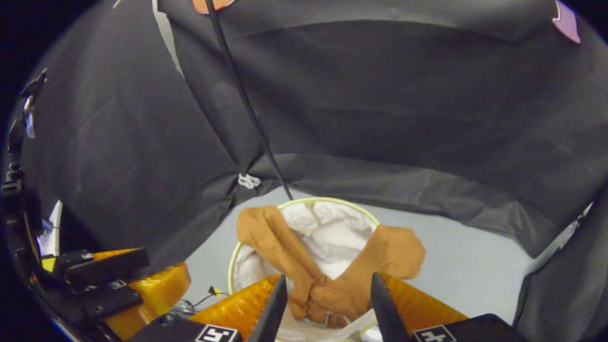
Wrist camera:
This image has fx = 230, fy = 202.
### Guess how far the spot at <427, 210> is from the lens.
798 millimetres.

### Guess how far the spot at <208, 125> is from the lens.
937 millimetres.

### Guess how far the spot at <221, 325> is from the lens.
74 millimetres.

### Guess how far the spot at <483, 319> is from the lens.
49 millimetres.

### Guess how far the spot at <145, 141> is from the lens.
766 millimetres.

